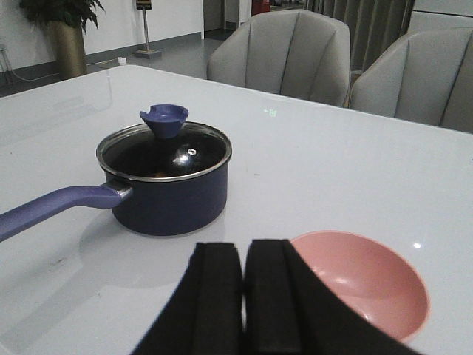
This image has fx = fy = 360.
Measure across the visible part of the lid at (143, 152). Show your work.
Real size ~ 16.7 cm
Opposite edges: (97, 154), (230, 150)
Size in the image = sqrt((230 - 97)**2 + (154 - 150)**2) = 133 px
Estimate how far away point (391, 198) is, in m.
0.55
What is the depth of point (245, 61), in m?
1.25
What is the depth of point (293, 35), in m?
1.21
